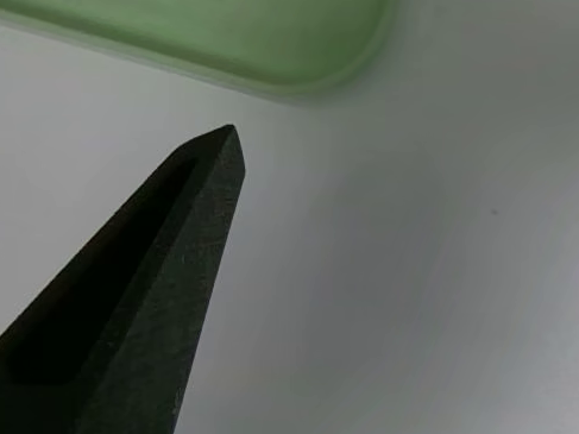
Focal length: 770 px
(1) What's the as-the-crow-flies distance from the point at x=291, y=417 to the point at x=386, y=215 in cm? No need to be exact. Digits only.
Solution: 8
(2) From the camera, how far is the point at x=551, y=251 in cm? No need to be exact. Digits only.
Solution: 24
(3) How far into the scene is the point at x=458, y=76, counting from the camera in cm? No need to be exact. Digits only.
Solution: 24
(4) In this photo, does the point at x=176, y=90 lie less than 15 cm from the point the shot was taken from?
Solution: no
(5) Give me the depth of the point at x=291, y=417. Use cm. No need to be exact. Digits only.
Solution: 27
